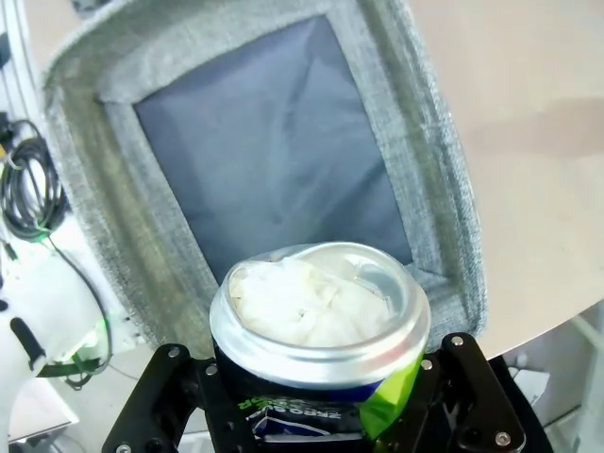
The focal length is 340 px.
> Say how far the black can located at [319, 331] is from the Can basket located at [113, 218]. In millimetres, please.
187 millimeters
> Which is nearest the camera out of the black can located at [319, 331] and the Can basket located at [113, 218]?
the black can
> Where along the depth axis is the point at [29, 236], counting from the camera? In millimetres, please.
394 millimeters
